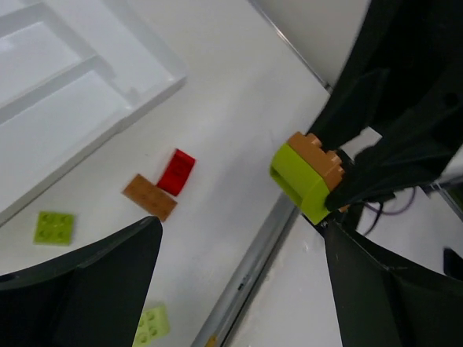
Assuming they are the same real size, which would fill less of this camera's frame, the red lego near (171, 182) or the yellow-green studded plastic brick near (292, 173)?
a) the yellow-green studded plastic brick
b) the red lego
b

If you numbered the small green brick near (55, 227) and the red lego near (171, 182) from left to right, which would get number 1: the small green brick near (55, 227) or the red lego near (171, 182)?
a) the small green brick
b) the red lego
a

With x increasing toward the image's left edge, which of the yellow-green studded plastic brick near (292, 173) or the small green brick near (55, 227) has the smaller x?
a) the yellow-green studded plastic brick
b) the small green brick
a

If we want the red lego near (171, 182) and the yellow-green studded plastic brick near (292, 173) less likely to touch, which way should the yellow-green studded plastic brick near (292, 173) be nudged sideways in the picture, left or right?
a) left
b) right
b

